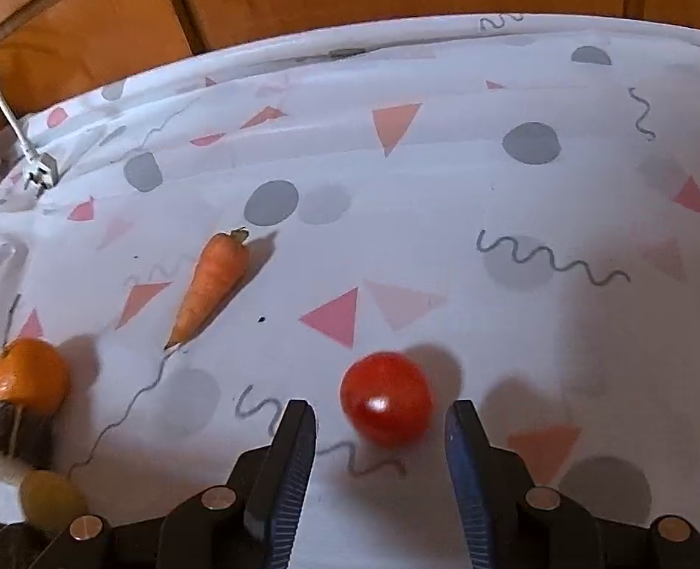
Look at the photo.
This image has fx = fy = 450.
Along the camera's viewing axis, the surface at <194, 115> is 0.322 m out.
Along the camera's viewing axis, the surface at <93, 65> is 0.385 m out.
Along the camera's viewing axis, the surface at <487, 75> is 0.272 m out.
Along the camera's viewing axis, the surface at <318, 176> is 0.241 m out.
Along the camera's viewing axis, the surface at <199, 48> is 0.375 m out.
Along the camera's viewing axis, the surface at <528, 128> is 0.214 m out.
